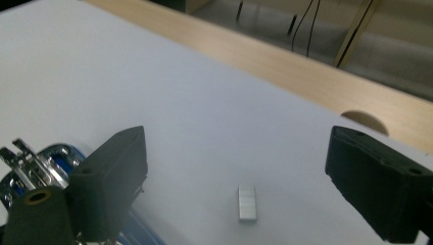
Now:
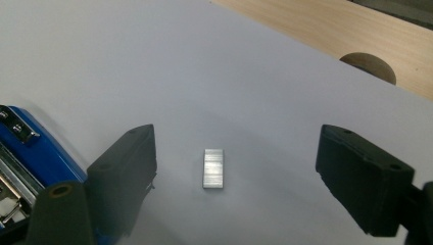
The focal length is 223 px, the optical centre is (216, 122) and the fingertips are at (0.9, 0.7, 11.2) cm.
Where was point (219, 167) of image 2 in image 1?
[252, 201]
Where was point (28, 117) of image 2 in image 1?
[81, 154]
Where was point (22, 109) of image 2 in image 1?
[76, 148]
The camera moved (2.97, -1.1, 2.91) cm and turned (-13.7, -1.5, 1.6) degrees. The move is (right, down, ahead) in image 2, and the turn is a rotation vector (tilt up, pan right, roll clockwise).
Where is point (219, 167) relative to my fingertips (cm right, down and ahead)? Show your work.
Same point in image 1: (252, 201)
Lens distortion: small
With the camera's turn undone = (252, 201) rotated by (13.7, 1.5, -1.6) degrees = (257, 144)
Shift in x = 257 - 219 = 38 px
Pixels from centre = 257 - 216 = 41 px
Depth = (focal length × move right - pixels from centre × move ahead) / shift = (223 × 2.97 - 41 × 2.91) / 38 = (662.31 - 119.31) / 38 = 543 / 38 = 14.3 cm
Right of the camera = (x - centre x) × depth / focal length = (219 - 216) × 14.3 / 223 = 0.2 cm
Down from the camera = (y - centre y) × depth / focal length = (167 - 122) × 14.3 / 223 = 2.9 cm
Offset = (right, down, depth) - fingertips = (0.2, 2.9, 14.3) - (0.9, 0.7, 11.2) = (-0.7, 2.2, 3.1) cm
Would closing now pinch that exact spot? no
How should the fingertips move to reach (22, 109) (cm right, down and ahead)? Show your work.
Same point in image 1: (76, 148)
Lens distortion: small
With the camera's turn undone = (76, 148) rotated by (13.7, 1.5, -1.6) degrees = (84, 98)
Shift in x = 84 - 22 = 62 px
Pixels from centre = 84 - 216 = -132 px
Depth = (focal length × move right - pixels from centre × move ahead) / shift = (223 × 2.97 - (-132) × 2.91) / 62 = (662.31 - (-384.12)) / 62 = 1046.43 / 62 = 16.9 cm
Right of the camera = (x - centre x) × depth / focal length = (22 - 216) × 16.9 / 223 = -14.7 cm
Down from the camera = (y - centre y) × depth / focal length = (109 - 122) × 16.9 / 223 = -1.0 cm
Offset = (right, down, depth) - fingertips = (-14.7, -1.0, 16.9) - (0.9, 0.7, 11.2) = (-15.6, -1.7, 5.7) cm
Would closing now pinch that exact spot? no
